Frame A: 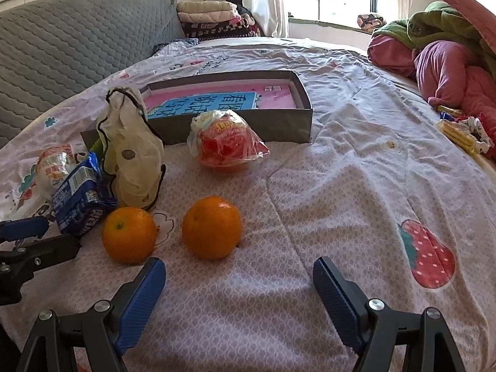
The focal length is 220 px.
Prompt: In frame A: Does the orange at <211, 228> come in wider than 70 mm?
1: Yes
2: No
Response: 2

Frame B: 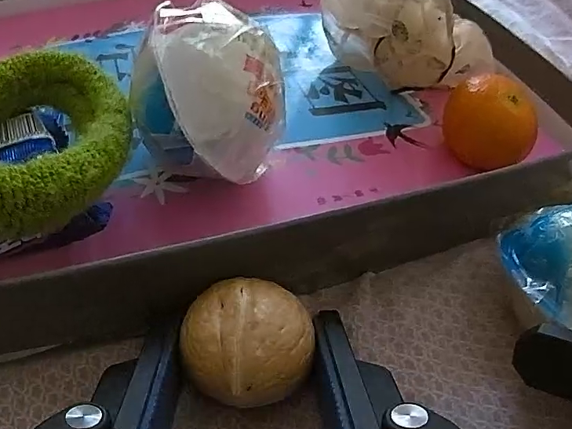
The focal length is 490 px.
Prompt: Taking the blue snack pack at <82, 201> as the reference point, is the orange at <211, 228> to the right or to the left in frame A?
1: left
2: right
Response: 2

